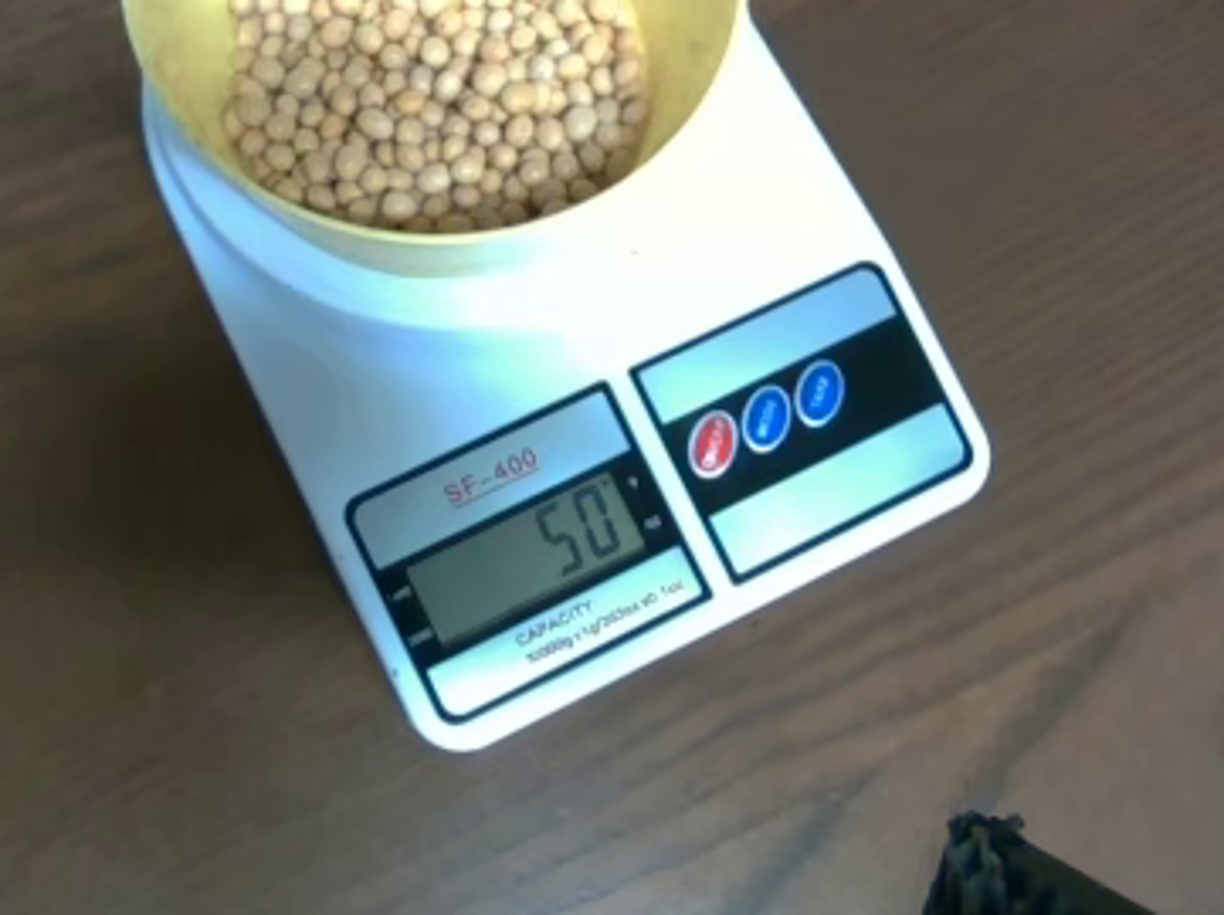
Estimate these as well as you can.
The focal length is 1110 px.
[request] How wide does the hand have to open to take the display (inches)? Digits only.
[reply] 0.7
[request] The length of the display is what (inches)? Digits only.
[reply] 2.0
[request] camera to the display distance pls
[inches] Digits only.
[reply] 9.8
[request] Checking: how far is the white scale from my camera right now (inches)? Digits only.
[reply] 9.9
